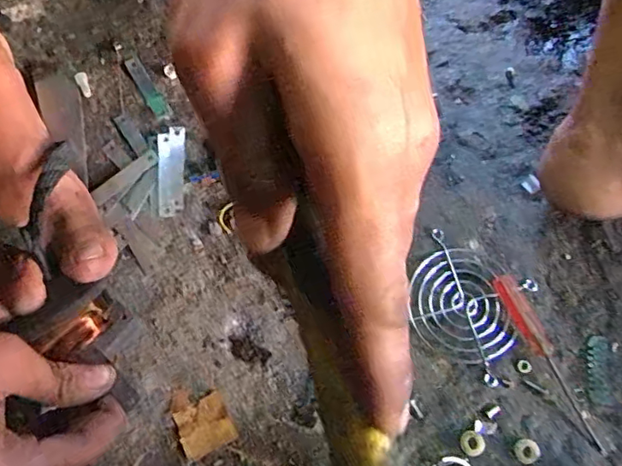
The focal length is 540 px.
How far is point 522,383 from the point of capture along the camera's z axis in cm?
35.3

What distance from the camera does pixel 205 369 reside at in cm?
35.1

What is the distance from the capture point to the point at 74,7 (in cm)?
44.9

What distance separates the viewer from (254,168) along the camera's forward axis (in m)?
0.159

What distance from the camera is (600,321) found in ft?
1.201

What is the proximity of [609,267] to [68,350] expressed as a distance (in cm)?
35.3

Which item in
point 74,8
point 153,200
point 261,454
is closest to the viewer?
point 261,454

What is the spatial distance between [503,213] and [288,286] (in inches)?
9.97

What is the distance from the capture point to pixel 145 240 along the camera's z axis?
37.9 cm

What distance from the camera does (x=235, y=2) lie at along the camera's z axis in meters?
0.128

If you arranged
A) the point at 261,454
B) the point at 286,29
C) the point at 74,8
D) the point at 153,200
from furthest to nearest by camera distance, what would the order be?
the point at 74,8 > the point at 153,200 > the point at 261,454 > the point at 286,29

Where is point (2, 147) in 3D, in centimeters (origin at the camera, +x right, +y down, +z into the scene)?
(-19.1, -5.3, 33.0)

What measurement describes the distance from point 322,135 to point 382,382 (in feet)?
0.251

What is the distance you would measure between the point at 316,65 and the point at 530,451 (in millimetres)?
306

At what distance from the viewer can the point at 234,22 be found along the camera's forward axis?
128 millimetres

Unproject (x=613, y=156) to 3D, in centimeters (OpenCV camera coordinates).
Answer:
(18.6, -4.7, 33.9)

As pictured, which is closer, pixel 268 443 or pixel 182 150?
pixel 268 443

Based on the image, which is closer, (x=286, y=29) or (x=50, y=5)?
(x=286, y=29)

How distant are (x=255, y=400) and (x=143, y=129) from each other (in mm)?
214

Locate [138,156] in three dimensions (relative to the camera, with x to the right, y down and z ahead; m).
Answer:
(-0.128, -0.056, 0.399)

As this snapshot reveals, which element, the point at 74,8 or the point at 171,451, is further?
the point at 74,8

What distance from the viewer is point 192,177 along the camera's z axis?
0.396 metres

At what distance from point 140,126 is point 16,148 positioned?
0.096 meters
